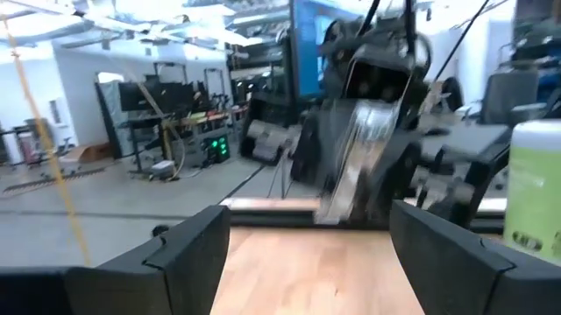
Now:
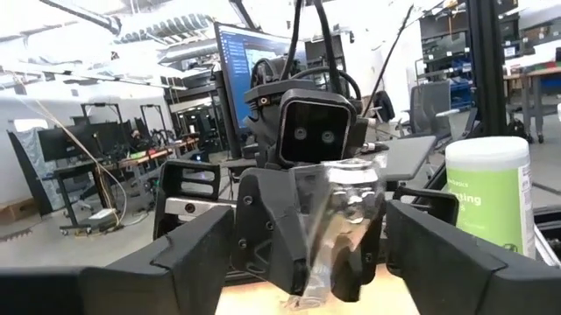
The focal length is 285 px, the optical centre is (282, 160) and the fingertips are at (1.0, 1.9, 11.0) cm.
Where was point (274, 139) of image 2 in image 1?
[341, 90]
